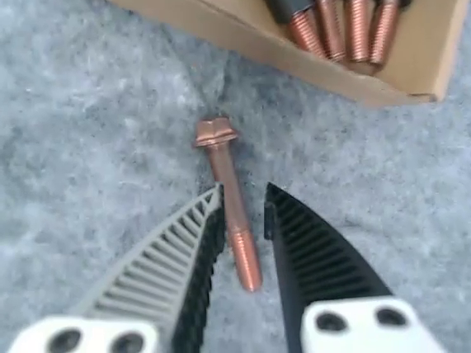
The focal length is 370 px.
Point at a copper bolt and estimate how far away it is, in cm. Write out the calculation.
Position in the image: (224, 171)
Edges: (212, 119), (242, 286)
Size in pixels = sqrt((242 - 212)**2 + (286 - 119)**2) = 170 px
Physical size ~ 6.6 cm
Distance = focal length * physical size / size in pixels = 370 * 6.6 / 170 = 14.4 cm
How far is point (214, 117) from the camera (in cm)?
13.8
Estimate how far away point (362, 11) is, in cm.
14.8
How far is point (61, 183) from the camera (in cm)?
12.8
